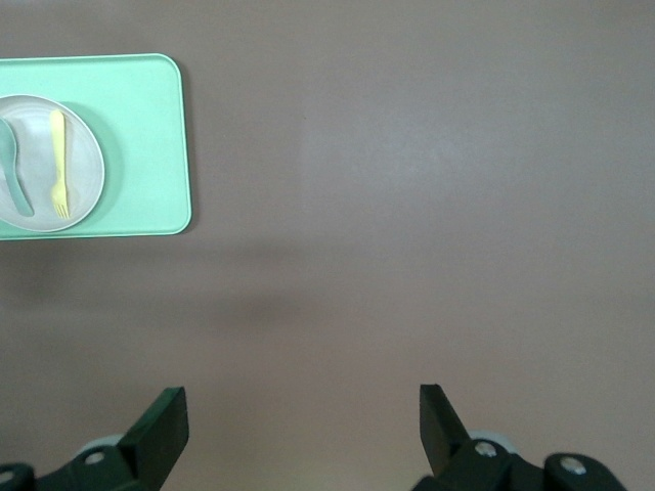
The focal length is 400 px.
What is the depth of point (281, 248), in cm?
61.8
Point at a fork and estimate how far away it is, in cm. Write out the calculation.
Position in the image: (58, 165)
Opposite edges: (57, 109), (60, 217)
Apparent size = √((60 − 57)² + (217 − 109)²) = 108 px
Physical size ≈ 16.1 cm
Distance = focal length × physical size ÷ apparent size = 400 × 16.1 ÷ 108 = 59.6 cm
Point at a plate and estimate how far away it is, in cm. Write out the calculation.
Position in the image: (86, 165)
Opposite edges: (52, 101), (52, 231)
Apparent size = 231 − 101 = 130 px
Physical size ≈ 19.5 cm
Distance = focal length × physical size ÷ apparent size = 400 × 19.5 ÷ 130 = 60.0 cm
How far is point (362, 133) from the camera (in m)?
0.591
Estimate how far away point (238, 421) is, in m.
0.662
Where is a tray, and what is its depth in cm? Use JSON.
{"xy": [144, 132], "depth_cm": 59.4}
